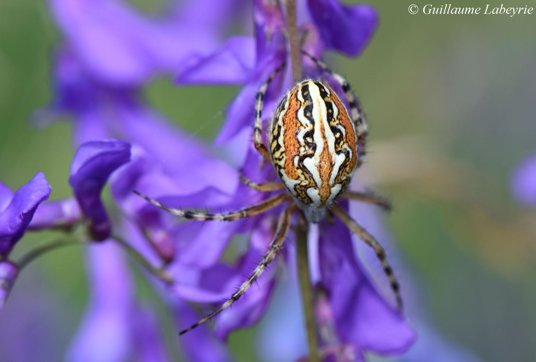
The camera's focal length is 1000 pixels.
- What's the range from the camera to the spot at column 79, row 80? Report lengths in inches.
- About 4.6 in from the camera.
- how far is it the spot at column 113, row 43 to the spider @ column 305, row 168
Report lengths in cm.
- About 3.9 cm.
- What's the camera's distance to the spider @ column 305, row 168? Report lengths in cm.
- Close to 8.7 cm.
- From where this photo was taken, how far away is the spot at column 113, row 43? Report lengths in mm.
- 116 mm from the camera.
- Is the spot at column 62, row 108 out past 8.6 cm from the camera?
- Yes
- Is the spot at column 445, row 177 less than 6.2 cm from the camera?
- No
